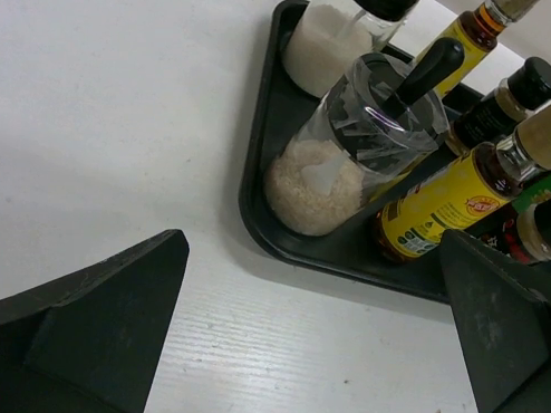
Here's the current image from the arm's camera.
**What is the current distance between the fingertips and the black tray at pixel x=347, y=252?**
15.1 centimeters.

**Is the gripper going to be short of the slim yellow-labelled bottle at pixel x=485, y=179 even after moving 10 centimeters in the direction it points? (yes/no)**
No.

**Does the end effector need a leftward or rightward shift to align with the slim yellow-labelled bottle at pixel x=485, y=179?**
Right.

